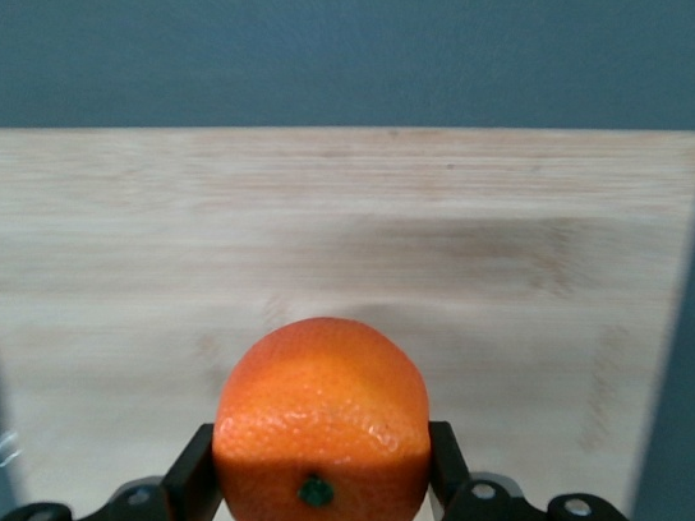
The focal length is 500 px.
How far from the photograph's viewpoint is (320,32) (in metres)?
0.205

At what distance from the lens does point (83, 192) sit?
0.219 metres

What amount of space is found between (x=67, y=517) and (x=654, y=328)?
9.17 inches

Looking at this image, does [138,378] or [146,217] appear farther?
[138,378]

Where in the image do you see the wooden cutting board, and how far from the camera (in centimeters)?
[327, 234], 21.7 centimeters

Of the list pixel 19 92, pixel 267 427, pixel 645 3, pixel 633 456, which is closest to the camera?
pixel 267 427

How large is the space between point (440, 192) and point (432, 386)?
0.093 meters

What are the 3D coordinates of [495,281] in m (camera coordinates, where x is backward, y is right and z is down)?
(-0.218, 0.065, 0.009)

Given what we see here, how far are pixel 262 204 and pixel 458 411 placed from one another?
135mm

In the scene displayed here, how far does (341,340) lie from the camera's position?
148mm

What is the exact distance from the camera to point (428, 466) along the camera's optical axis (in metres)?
0.135

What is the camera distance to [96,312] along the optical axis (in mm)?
236

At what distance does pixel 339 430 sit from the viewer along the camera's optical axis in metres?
0.125

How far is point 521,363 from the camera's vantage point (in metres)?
0.229

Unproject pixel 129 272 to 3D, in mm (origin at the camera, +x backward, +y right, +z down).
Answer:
(-229, -100, 6)

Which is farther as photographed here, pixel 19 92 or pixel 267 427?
pixel 19 92

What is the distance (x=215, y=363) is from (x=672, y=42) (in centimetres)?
24.2

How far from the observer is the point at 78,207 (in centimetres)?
22.1
